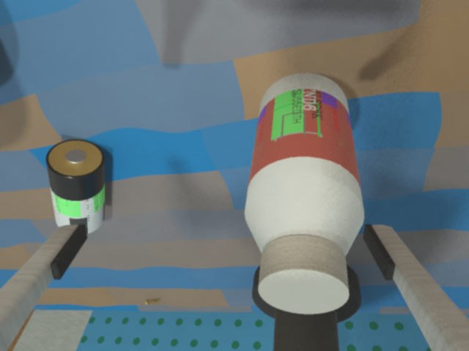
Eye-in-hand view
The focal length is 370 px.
What vertical offset, in the gripper frame, lies between the bottle and the gripper's approach axis?
=> 0.3 cm up.
Under 16 cm from my fingertips to the bolt?
a: Yes b: No
=> b
Before grasping the surface at (64, 275), what lateral and vertical alignment move is needed?
a: 17.0 cm right, 18.4 cm up b: 17.0 cm left, 18.4 cm down c: 17.0 cm left, 18.4 cm up d: 17.0 cm right, 18.4 cm down
=> b
Along the gripper's pointing direction, how far is the fingertip plane from the battery?
a: 9.9 cm b: 20.8 cm c: 4.7 cm
=> a
